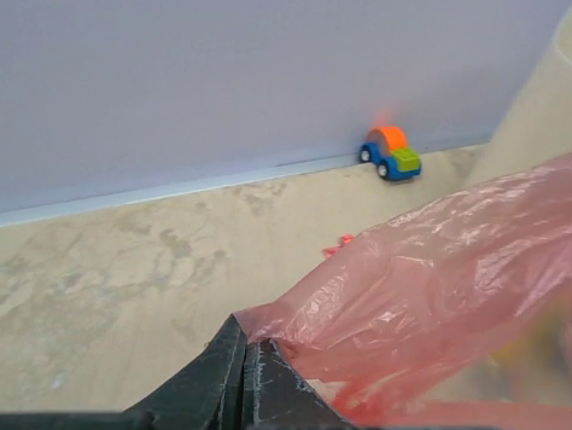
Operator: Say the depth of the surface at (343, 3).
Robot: It's 55.0 cm away.
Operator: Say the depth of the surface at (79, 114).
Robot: It's 51.9 cm away.
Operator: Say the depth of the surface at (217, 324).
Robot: It's 51.0 cm away.
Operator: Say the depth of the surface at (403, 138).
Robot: It's 71.7 cm away.
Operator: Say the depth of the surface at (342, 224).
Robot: It's 63.8 cm away.
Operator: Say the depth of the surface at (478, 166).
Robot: It's 62.5 cm away.
